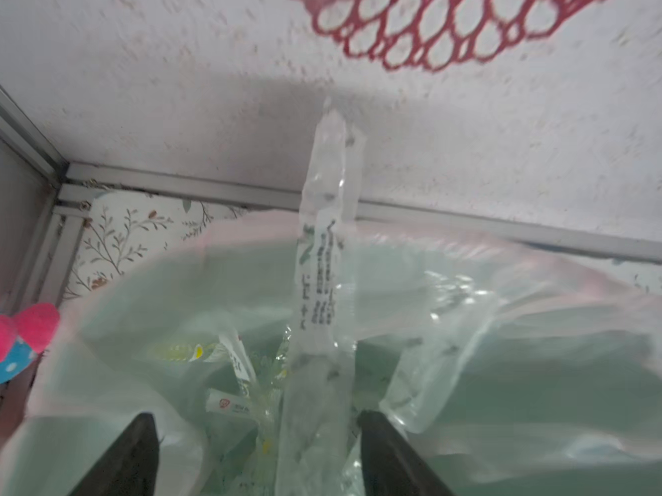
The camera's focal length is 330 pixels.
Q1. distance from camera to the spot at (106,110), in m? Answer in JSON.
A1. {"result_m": 0.300}

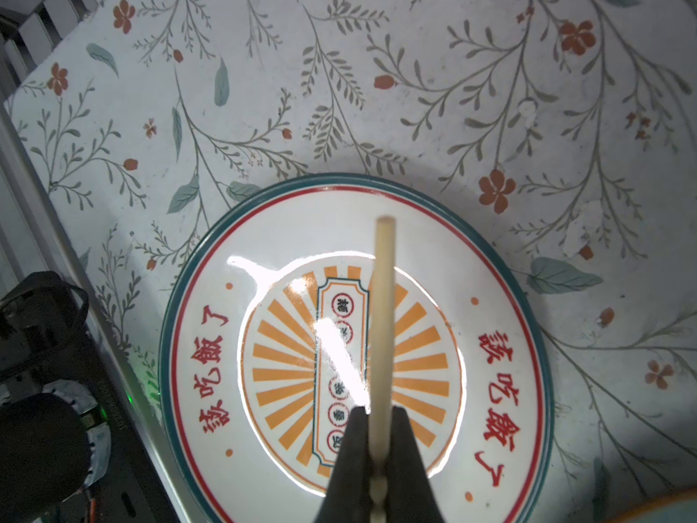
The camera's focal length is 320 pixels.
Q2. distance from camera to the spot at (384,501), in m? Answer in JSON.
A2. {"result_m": 0.074}

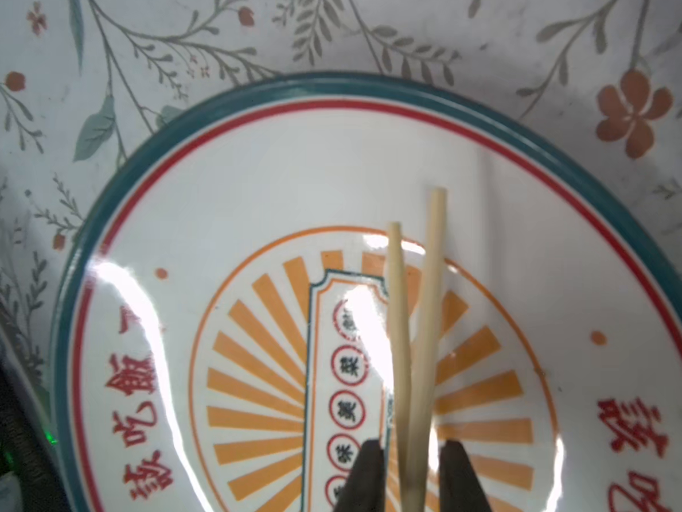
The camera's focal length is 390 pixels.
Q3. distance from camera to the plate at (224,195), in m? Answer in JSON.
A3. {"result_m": 0.122}

